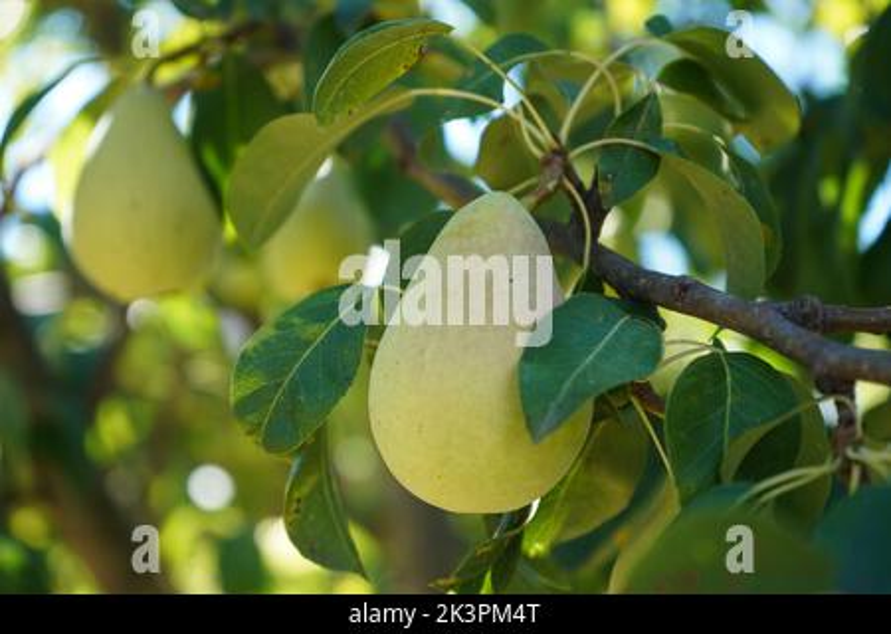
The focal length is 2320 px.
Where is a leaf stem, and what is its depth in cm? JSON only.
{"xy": [478, 100], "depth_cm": 79.2}
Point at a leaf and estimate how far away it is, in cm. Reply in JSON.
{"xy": [711, 547], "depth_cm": 62.5}
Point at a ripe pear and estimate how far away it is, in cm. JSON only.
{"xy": [468, 387], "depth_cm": 67.7}
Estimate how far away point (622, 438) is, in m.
0.793
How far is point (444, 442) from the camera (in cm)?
67.6
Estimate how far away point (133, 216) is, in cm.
94.6
